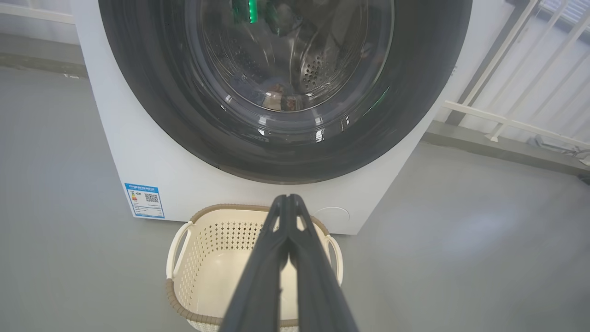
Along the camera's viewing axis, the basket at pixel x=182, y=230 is 387 mm out.
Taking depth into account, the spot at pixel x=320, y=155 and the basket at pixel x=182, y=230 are 276 mm apart.
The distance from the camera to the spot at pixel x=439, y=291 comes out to 563 mm.
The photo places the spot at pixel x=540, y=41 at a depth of 1114 mm.
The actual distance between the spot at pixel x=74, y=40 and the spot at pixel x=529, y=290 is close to 1849 mm.
